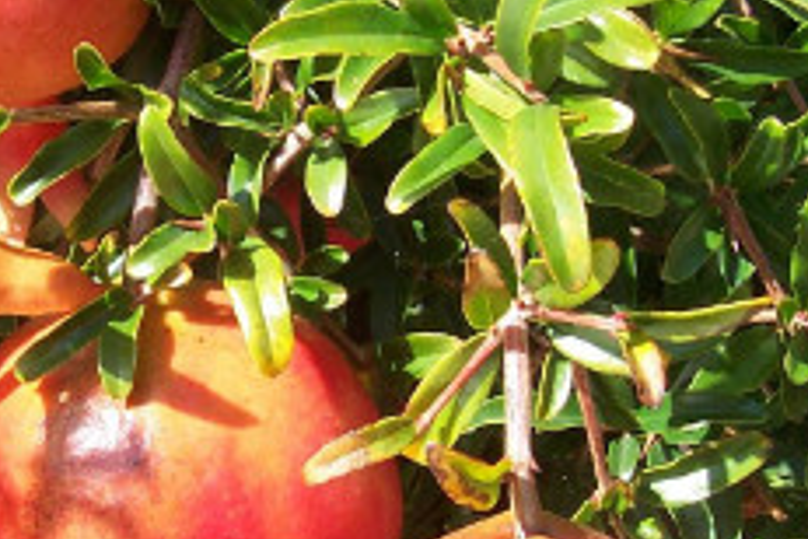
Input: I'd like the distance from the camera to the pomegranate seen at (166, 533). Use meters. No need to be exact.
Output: 0.52 m
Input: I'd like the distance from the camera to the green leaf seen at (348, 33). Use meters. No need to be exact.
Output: 0.50 m
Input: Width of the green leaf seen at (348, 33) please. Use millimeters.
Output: 8 mm
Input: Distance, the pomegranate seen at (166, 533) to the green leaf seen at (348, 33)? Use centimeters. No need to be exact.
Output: 9 cm
